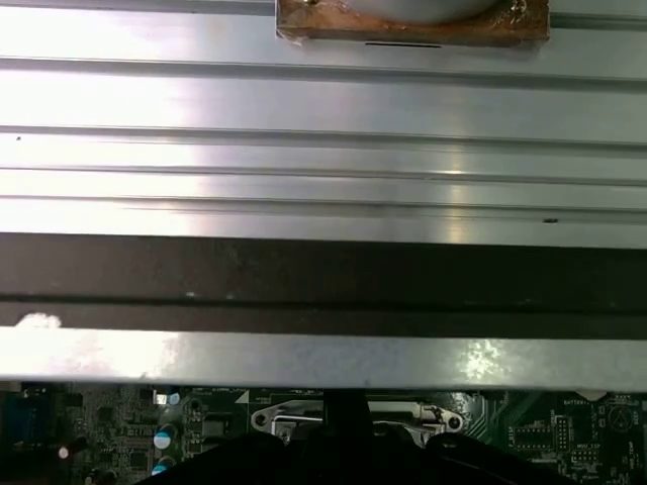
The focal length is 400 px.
[request] what is distance between point x=496, y=432 and point x=76, y=213
In centimeters, please.
[reply] approx. 25.2 centimetres
[request] Distance of point x=330, y=61 relative to point x=136, y=135? In centimeters, please.
[reply] approx. 11.9 centimetres
[request] Find the depth of point x=552, y=226. In centimeters, please.
[reply] approx. 23.5 centimetres
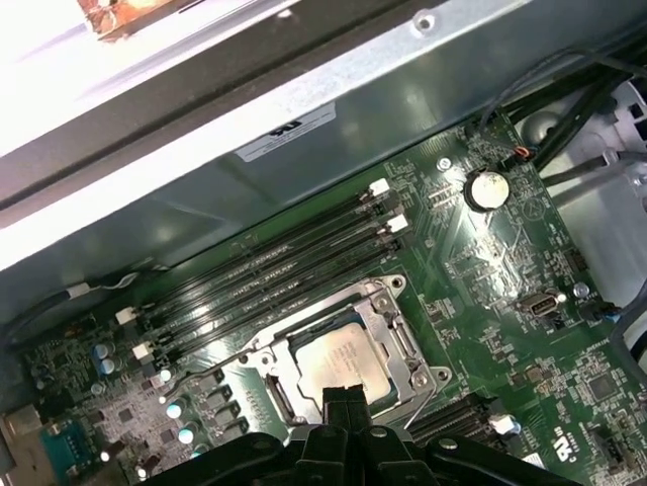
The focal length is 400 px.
[request] what is distance between point x=141, y=382 and point x=316, y=410
In centimeters, please.
[reply] approx. 10.0 centimetres
[request] Distance of point x=292, y=356 relative to point x=25, y=405? In centimeters, please.
[reply] approx. 13.7 centimetres
[request] Find the depth of point x=292, y=356. In centimeters, please.
[reply] approx. 21.4 centimetres
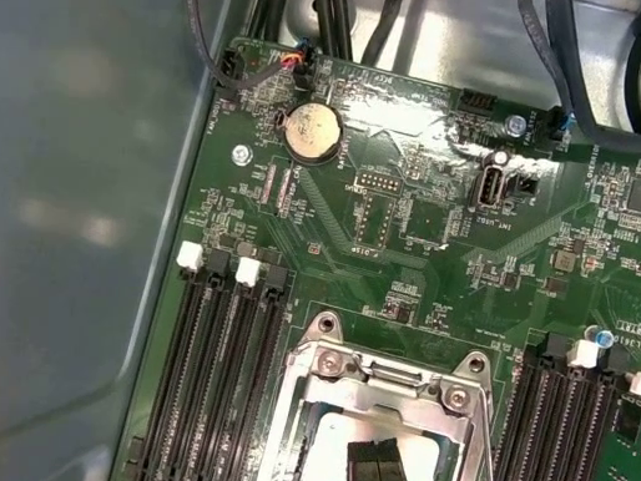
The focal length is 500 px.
[request] what is distance between point x=0, y=219 and point x=480, y=476
In centimeters, please.
[reply] approx. 16.3 centimetres
[request] Distance of point x=611, y=116 relative to point x=595, y=444? In centimeters, please.
[reply] approx. 12.5 centimetres
[request] Find the depth of point x=595, y=444. In centimeters, please.
[reply] approx. 16.3 centimetres
